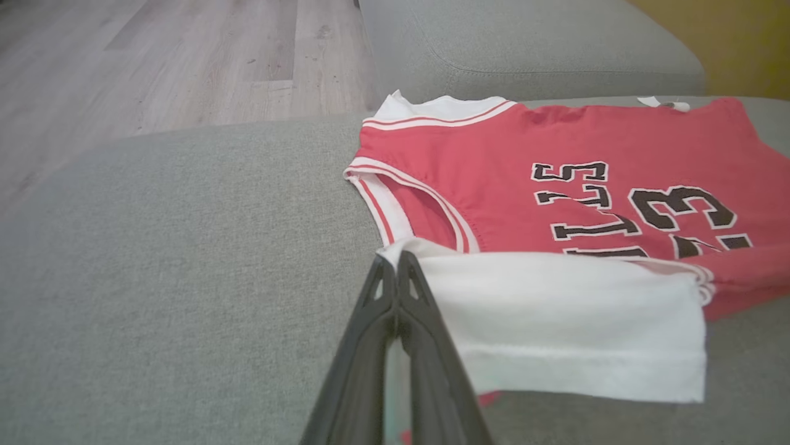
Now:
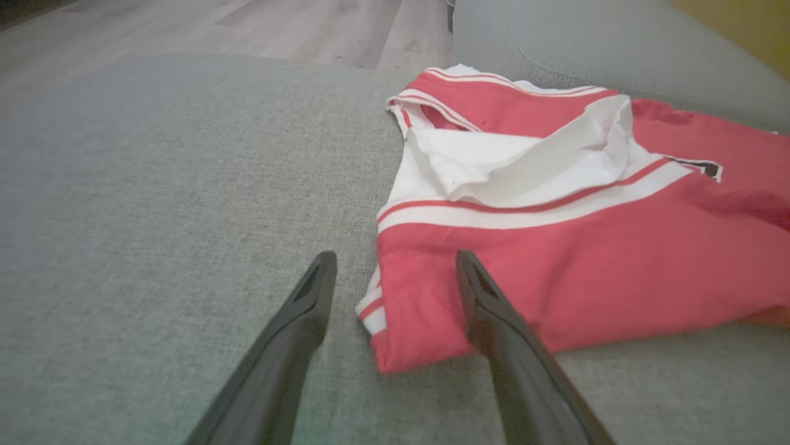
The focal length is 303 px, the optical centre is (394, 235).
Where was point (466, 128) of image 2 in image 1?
[415, 188]
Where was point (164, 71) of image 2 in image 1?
[124, 179]
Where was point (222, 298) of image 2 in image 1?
[289, 392]
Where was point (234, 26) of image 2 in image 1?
[127, 49]
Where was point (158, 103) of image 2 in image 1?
[141, 223]
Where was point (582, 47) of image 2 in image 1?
[488, 39]
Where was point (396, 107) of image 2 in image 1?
[354, 178]
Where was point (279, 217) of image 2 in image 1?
[302, 313]
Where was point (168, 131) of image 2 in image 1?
[169, 255]
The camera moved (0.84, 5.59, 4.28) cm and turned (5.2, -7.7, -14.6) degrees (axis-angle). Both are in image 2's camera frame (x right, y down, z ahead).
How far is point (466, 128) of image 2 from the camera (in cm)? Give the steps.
In image 1: (415, 188)
Lens distortion: small
Corrected for the turn = (415, 188) rotated by (-5.2, 7.7, 14.6) degrees = (464, 227)
Parallax in y = 227 - 128 = 99 px
Pixels from centre = 227 - 235 = -8 px
Depth = (focal length · move down - pixels from centre · move ahead) / parallax = (303 · 5.59 - (-8) · 4.28) / 99 = (1693.77 - (-34.24)) / 99 = 1728.01 / 99 = 17.5 cm
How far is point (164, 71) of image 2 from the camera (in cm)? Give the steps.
In image 1: (124, 179)
Lens distortion: too large to triangulate
Estimated depth ≈ 22.9 cm
